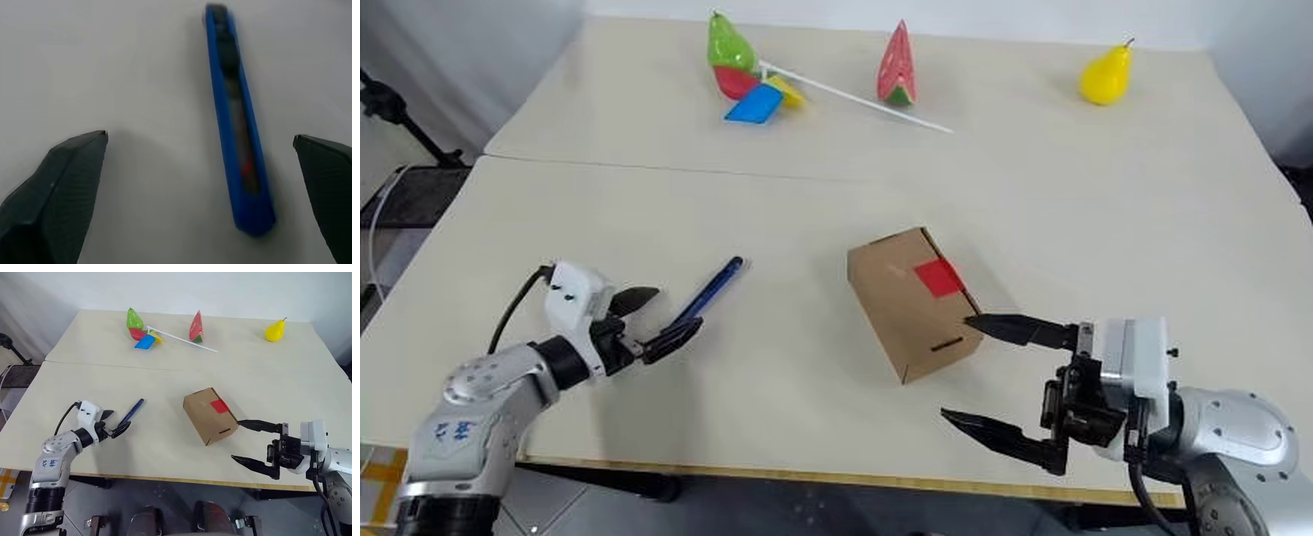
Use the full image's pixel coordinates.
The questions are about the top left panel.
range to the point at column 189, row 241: 0.097 m
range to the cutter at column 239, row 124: 0.114 m
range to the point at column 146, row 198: 0.104 m
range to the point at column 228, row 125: 0.114 m
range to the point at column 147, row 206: 0.102 m
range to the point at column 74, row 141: 0.085 m
